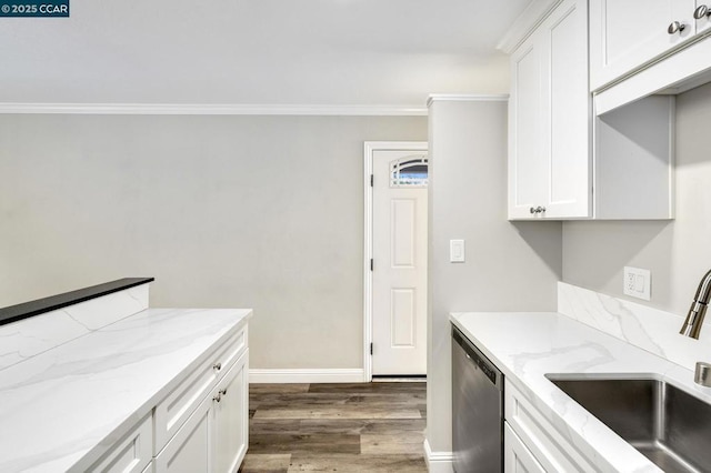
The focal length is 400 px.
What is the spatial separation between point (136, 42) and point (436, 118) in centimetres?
176

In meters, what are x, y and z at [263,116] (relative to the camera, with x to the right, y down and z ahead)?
(-0.81, -1.06, 3.52)

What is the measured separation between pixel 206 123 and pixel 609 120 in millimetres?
3094

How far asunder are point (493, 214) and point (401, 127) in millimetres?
1627

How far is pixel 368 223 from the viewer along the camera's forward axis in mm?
3525

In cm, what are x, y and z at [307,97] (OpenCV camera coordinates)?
(-39, -113, 325)

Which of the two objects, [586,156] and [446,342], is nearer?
[586,156]

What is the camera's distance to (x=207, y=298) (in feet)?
11.6

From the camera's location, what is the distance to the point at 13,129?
3.50m

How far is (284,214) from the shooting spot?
3.54 m

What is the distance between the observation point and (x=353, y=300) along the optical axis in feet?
11.7

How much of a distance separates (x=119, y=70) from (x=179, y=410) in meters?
2.38

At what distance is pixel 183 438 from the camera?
142cm

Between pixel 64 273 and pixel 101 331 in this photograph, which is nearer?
pixel 101 331

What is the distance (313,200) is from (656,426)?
9.12ft

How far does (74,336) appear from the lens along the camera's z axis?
167 centimetres

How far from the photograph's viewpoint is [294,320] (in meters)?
3.56

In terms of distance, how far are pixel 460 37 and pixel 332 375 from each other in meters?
2.81

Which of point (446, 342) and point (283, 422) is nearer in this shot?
point (446, 342)

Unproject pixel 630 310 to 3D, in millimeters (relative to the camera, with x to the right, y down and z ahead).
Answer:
(1122, 301, 1630)

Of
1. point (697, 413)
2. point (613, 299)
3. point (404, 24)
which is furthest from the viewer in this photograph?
point (404, 24)

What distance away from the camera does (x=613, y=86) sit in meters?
1.33

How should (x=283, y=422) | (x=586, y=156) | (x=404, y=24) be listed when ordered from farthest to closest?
1. (x=283, y=422)
2. (x=404, y=24)
3. (x=586, y=156)
